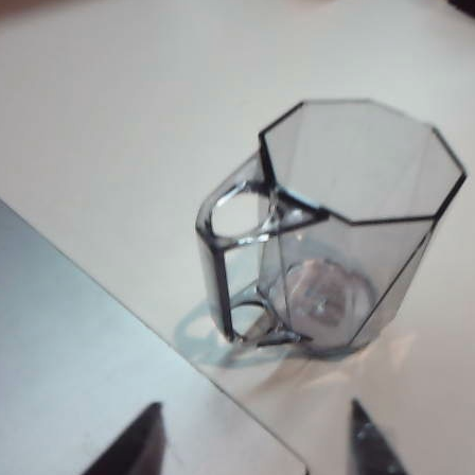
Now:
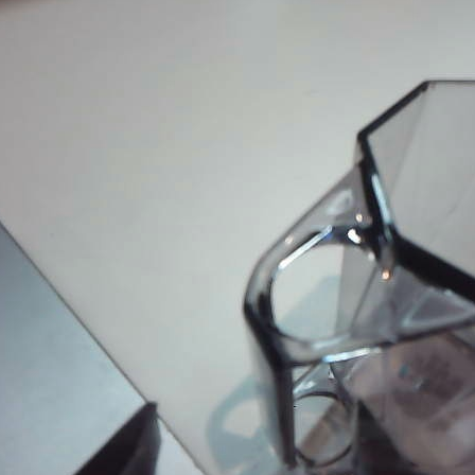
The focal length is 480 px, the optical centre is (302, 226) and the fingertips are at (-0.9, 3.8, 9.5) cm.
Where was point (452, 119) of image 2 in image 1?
[321, 123]
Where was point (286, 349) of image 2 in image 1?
[219, 243]
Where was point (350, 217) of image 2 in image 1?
[254, 177]
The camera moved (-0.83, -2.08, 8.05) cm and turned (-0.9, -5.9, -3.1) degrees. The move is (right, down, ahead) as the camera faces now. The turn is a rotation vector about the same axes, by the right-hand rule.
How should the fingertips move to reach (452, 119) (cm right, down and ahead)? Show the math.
In image 1: (321, 123)
Lens distortion: small
With the camera's turn undone = (321, 123) rotated by (0.9, 5.9, 3.1) degrees = (377, 117)
Disparity in x = 377 - 452 = -75 px
Pixels from centre = 377 - 302 = 75 px
Depth = (focal length × move right - pixels from centre × move ahead) / disparity = (480 × (-0.83) - 75 × 8.05) / (-75) = (-398.4 - 603.75) / (-75) = -1002.15 / (-75) = 13.4 cm
Right of the camera = (x - centre x) × depth / focal length = (452 - 302) × 13.4 / 480 = 4.2 cm
Down from the camera = (y - centre y) × depth / focal length = (119 - 226) × 13.4 / 480 = -3.0 cm
Offset = (right, down, depth) - fingertips = (4.2, -3.0, 13.4) - (-0.9, 3.8, 9.5) = (5.1, -6.8, 3.9) cm
Between the fingers? no
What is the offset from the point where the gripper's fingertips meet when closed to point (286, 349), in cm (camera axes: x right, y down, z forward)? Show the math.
In image 1: (219, 243)
Lens distortion: small
With the camera's turn undone = (219, 243) rotated by (0.9, 5.9, 3.1) degrees = (269, 232)
Disparity in y = 232 - 349 = -117 px
Pixels from centre = 232 - 226 = 6 px
Depth = (focal length × move down - pixels from centre × move ahead) / disparity = (480 × (-2.08) - 6 × 8.05) / (-117) = (-998.4 - 48.3) / (-117) = -1046.7 / (-117) = 8.9 cm
Right of the camera = (x - centre x) × depth / focal length = (286 - 302) × 8.9 / 480 = -0.3 cm
Down from the camera = (y - centre y) × depth / focal length = (349 - 226) × 8.9 / 480 = 2.3 cm
Offset = (right, down, depth) - fingertips = (-0.3, 2.3, 8.9) - (-0.9, 3.8, 9.5) = (0.6, -1.5, -0.6) cm
Between the fingers? maybe
